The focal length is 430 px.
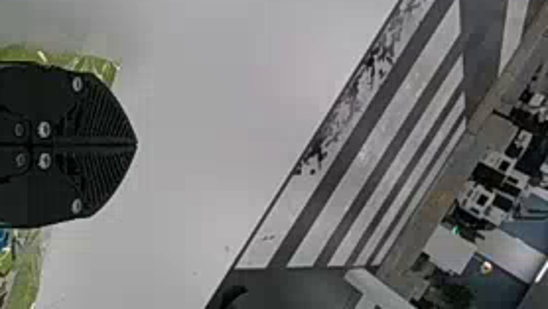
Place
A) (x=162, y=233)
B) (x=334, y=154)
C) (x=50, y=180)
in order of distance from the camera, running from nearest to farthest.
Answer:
(x=50, y=180) < (x=162, y=233) < (x=334, y=154)

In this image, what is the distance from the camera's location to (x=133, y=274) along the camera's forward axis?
0.354m

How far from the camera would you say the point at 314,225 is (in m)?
3.024

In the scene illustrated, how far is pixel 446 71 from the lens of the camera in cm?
366.6

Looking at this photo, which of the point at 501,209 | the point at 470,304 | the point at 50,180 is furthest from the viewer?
the point at 470,304

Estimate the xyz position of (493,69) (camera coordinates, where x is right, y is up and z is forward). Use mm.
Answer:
(2728, 1058, 5345)

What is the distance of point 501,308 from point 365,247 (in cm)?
1002.7

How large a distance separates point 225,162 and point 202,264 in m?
0.123

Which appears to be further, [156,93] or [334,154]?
[334,154]

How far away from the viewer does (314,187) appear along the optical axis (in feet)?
8.778

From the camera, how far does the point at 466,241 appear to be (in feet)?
26.732

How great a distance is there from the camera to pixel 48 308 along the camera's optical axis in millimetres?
296

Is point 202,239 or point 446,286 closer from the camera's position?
point 202,239

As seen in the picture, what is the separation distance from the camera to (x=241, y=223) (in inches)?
18.05

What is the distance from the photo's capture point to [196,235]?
0.402 metres

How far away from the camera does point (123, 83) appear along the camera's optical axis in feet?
0.836

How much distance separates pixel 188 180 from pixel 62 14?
0.571 ft

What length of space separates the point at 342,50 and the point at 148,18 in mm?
243

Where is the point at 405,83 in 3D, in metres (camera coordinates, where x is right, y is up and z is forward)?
(0.914, 0.499, 3.007)

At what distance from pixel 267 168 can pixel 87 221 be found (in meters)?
0.200

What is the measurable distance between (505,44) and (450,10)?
8.699 ft

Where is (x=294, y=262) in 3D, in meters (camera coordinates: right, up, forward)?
(0.145, -0.779, 3.110)

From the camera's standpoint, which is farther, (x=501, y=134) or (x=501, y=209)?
(x=501, y=209)
